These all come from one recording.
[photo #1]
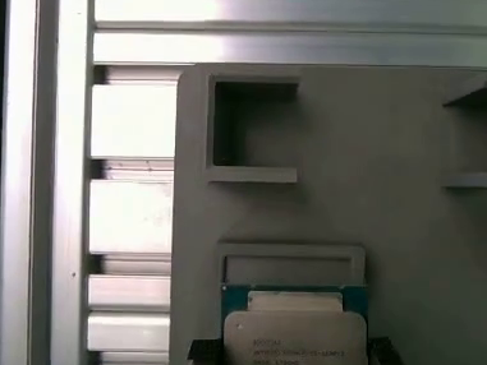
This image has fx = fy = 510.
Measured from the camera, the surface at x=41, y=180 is 0.217 m away.
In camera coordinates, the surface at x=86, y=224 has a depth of 0.216 m.
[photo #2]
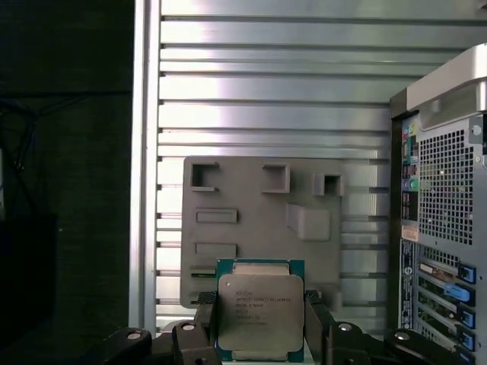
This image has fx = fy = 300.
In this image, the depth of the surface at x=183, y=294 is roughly 0.408 m.
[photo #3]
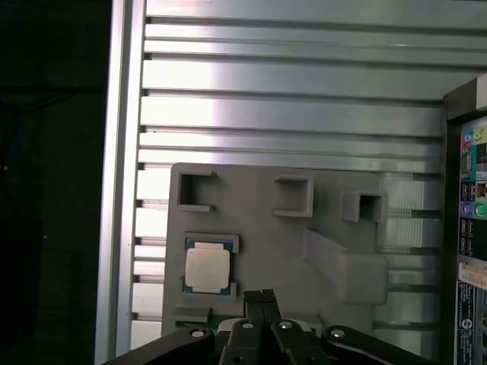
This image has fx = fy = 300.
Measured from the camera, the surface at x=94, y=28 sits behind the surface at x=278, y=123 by 0.848 m.
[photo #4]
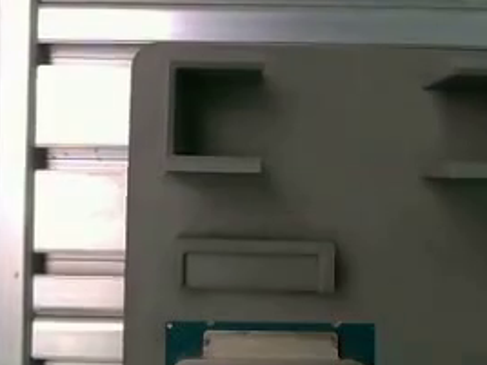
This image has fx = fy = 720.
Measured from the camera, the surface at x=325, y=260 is 0.257 m away.
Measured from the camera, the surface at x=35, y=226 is 0.274 m away.
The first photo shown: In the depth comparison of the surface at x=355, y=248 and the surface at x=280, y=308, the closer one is the surface at x=280, y=308.
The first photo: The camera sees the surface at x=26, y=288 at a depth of 0.217 m.
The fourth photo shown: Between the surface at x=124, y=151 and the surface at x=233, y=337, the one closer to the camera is the surface at x=233, y=337.
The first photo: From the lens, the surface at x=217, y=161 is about 0.176 m away.
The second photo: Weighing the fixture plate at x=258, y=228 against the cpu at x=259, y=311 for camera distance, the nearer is the cpu.
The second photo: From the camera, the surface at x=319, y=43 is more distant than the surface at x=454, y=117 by 0.121 m.
